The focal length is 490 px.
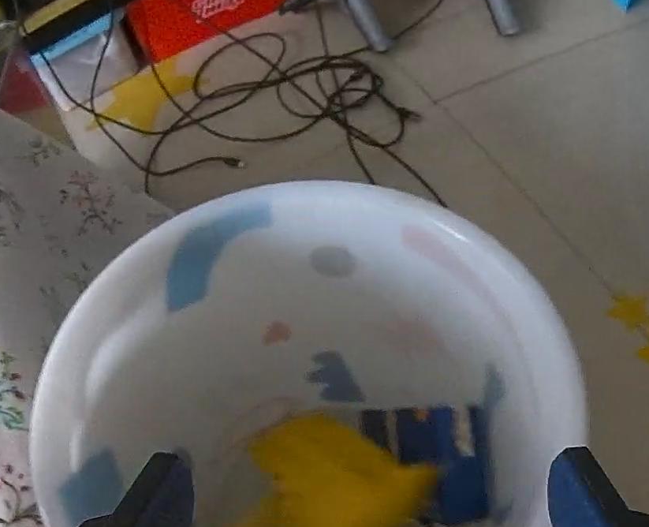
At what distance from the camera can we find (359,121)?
606 mm

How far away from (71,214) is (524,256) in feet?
1.27

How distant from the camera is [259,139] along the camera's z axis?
2.055 ft

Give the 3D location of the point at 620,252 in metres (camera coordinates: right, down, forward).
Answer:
(0.284, -0.015, 0.453)

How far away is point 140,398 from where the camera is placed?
0.681 ft

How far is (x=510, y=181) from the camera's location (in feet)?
1.71

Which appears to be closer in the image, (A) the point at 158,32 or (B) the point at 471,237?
(B) the point at 471,237

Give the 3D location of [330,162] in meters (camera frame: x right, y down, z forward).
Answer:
(0.005, -0.113, 0.585)

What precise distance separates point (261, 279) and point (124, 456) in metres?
0.10

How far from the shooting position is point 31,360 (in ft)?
0.64

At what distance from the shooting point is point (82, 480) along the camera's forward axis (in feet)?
0.52

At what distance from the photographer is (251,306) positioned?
24.0 centimetres

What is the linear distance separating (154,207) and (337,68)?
359 mm

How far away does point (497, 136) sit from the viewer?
55.6 centimetres

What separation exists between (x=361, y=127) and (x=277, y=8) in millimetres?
320

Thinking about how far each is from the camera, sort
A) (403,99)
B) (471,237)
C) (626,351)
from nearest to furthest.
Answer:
(471,237) → (626,351) → (403,99)

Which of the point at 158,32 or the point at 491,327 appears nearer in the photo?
the point at 491,327
